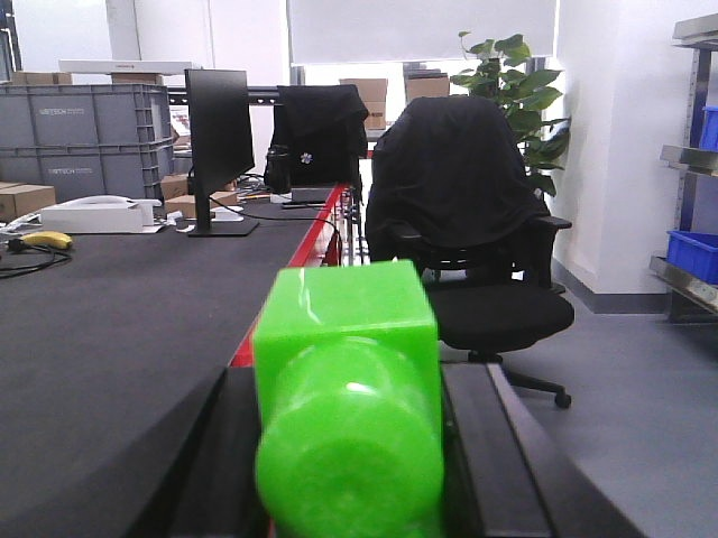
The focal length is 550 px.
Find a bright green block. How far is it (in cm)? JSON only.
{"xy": [350, 460], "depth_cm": 7.8}
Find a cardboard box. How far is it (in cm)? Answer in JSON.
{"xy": [20, 201], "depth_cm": 174.3}
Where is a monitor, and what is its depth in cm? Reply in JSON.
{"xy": [218, 95], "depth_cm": 151.2}
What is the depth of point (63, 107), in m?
1.940
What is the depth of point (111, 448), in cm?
51.0
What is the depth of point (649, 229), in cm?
265.4
